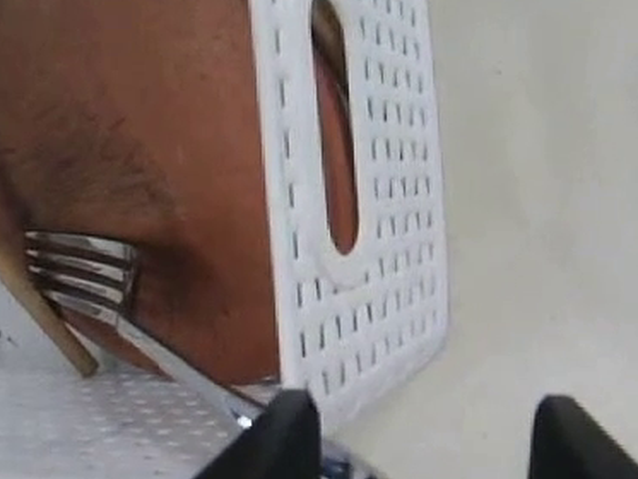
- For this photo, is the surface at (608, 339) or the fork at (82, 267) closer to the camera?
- That would be the surface at (608, 339).
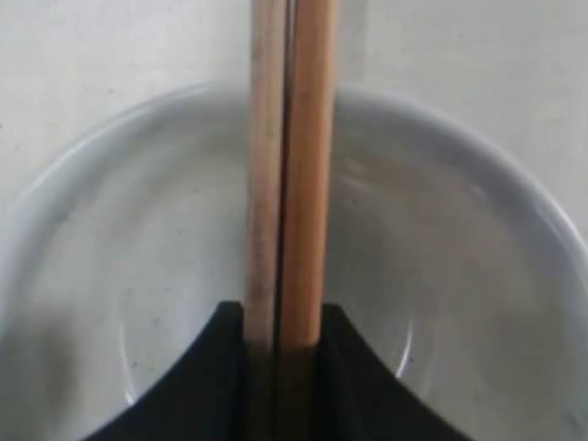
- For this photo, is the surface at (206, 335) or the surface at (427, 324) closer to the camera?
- That would be the surface at (206, 335).
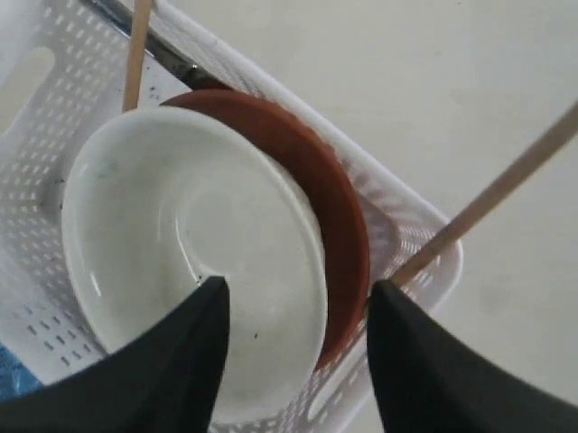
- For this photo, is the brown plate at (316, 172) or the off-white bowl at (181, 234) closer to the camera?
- That would be the brown plate.
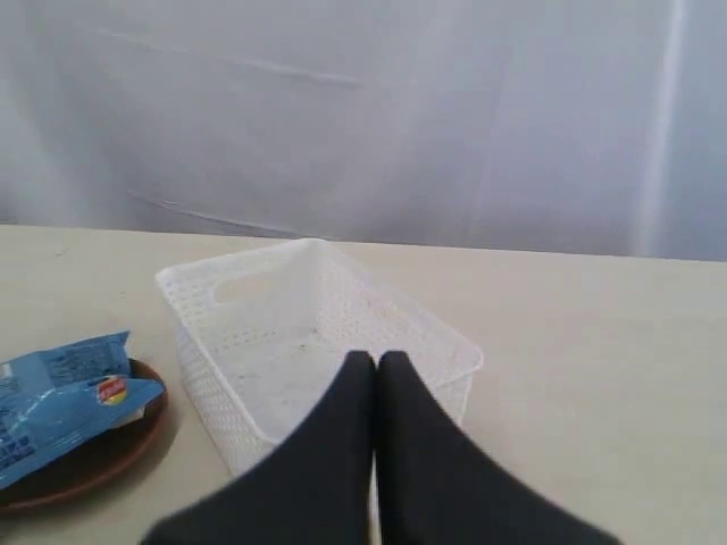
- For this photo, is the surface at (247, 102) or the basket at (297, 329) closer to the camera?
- That would be the basket at (297, 329).
